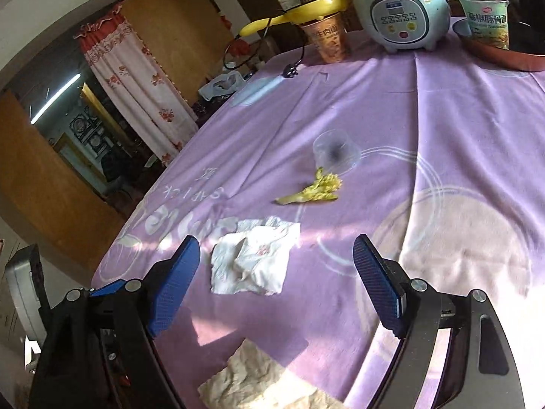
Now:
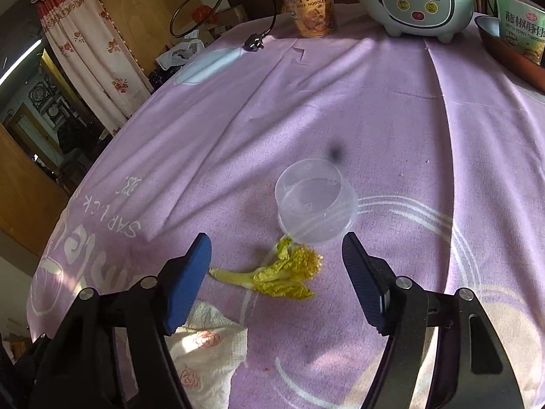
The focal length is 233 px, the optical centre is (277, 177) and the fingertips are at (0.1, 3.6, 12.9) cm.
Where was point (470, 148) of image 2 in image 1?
[434, 115]
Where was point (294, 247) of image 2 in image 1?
[324, 173]
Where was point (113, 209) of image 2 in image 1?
[195, 189]
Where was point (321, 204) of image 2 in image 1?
[340, 157]
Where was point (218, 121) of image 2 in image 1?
[273, 125]
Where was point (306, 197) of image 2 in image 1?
[331, 154]
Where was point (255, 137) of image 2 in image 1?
[299, 129]
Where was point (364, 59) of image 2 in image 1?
[369, 73]
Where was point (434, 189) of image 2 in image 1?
[407, 140]
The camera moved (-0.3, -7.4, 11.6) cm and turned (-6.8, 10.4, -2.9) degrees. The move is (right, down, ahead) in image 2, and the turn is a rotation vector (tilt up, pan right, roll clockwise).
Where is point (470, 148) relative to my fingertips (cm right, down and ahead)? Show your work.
In image 1: (434, 115)
Lens distortion: too large to triangulate
Estimated depth ≈ 14.3 cm
Right of the camera ≈ 15.9 cm
Down from the camera ≈ -2.4 cm
From the fingertips = (right, down, depth) - fingertips = (15.9, -2.4, 14.3) - (0.1, 3.6, 12.9) = (15.8, -6.0, 1.4) cm
Between the fingers? no
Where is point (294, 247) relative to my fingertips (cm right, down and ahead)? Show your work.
In image 1: (324, 173)
Lens distortion: small
Corrected for the turn = (324, 173) rotated by (6.8, -10.4, 2.9) degrees = (282, 147)
Parallax in y = 147 - 247 = -100 px
Pixels from centre = 147 - 177 = -30 px
Depth = (focal length × move down - pixels from centre × move ahead) / parallax = (233 × (-7.4) - (-30) × 11.6) / (-100) = (-1724.2 - (-348)) / (-100) = -1376.2 / (-100) = 13.8 cm
Right of the camera ≈ 1.0 cm
Down from the camera ≈ 4.3 cm
From the fingertips = (right, down, depth) - fingertips = (1.0, 4.3, 13.8) - (0.1, 3.6, 12.9) = (0.9, 0.7, 0.9) cm
Between the fingers? maybe
